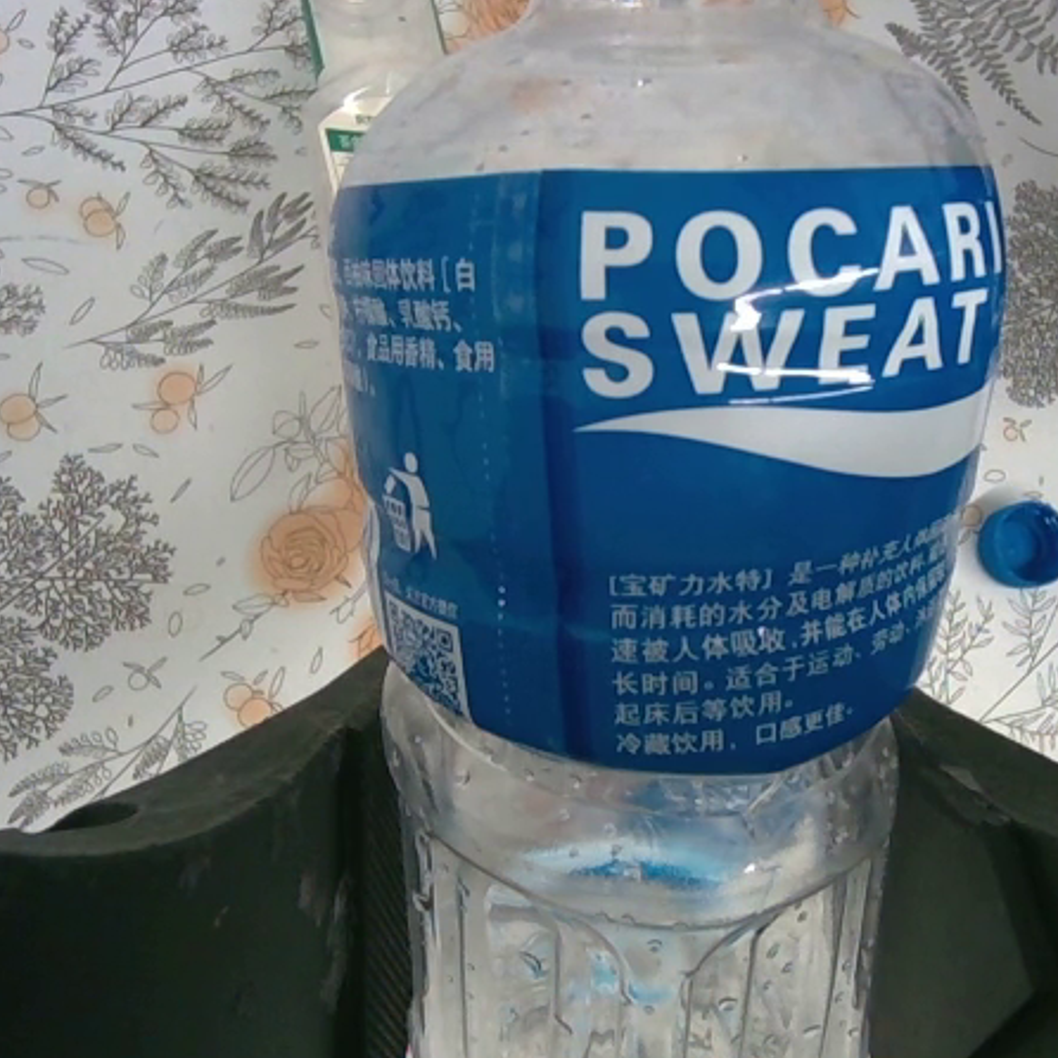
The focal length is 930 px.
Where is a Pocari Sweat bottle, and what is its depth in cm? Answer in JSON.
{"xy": [667, 245], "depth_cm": 6.4}
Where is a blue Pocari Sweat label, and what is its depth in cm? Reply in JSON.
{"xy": [667, 411], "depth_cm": 6.6}
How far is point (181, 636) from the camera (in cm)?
29.0
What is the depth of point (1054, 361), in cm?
35.2
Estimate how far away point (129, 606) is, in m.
0.289
